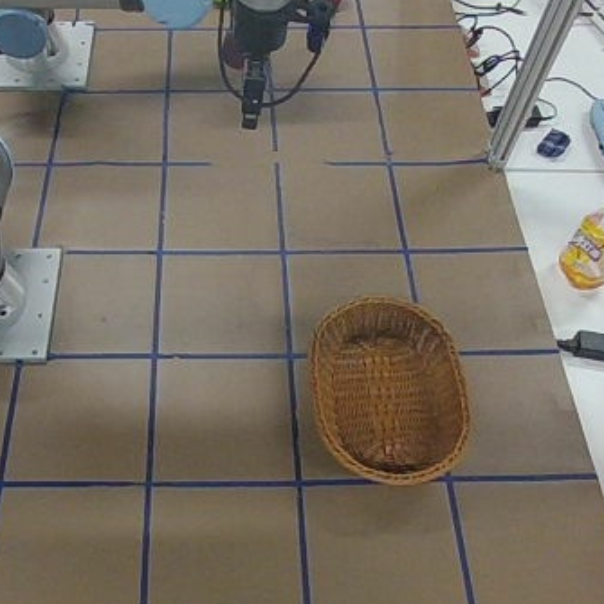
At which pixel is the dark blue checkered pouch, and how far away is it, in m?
(554, 143), 1.524 m
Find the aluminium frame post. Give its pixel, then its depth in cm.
(568, 2), 109.7 cm
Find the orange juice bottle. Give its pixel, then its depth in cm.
(601, 240), 125.9 cm
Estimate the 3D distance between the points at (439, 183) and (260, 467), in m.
0.755
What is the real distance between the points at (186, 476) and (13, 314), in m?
0.441
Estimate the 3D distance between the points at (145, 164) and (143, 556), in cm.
84.4
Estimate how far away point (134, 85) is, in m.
1.550
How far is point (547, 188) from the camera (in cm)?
148.8
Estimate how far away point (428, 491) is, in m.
1.053
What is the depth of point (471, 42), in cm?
169.1
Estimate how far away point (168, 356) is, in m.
1.182
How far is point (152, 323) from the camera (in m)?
1.217
